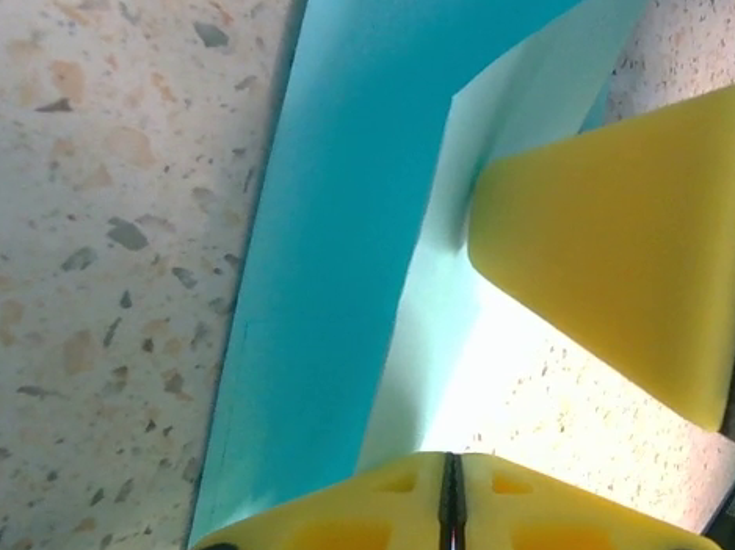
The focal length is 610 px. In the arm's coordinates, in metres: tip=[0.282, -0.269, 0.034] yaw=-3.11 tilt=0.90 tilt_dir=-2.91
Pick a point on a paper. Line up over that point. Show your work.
Paper: at (337, 116)
Where the gripper would land: (346, 422)
Gap right in the image ~ 0.001 m
Gap up in the image ~ 0.053 m
Image right, in the arm's axes = (cos(yaw), sin(yaw)) = (cos(-3.11), sin(-3.11)) = (-1.000, -0.032)
Image up, in the arm's axes = (-sin(yaw), cos(yaw)) = (0.032, -1.000)
Move = gap right * image right + gap up * image up = 0.001 * (-1.000, -0.032) + 0.053 * (0.032, -1.000) = (0.001, -0.053) m
Goal = tip + move = (0.282, -0.269) + (0.001, -0.053) = (0.283, -0.322) m
Distance to move = sqrt(0.001**2 + (-0.053)**2) = 0.053 m
Lined up before the move (within 0.02 m)? 0.053 >= 0.02, so no
